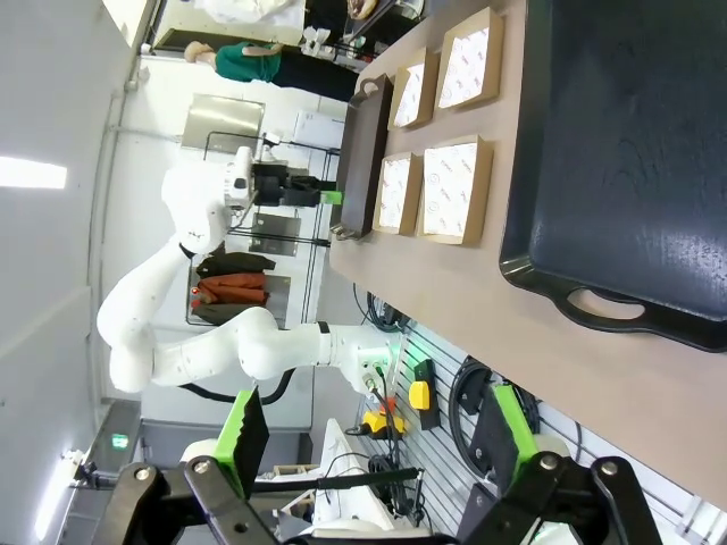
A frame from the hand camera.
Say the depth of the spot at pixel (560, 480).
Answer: roughly 3.4 in
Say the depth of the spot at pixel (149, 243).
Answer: roughly 149.1 in
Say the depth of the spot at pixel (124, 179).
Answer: roughly 141.6 in
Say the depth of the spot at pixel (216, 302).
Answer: roughly 155.3 in
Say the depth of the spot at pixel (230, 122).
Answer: roughly 152.4 in
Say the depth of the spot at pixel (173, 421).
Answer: roughly 167.3 in
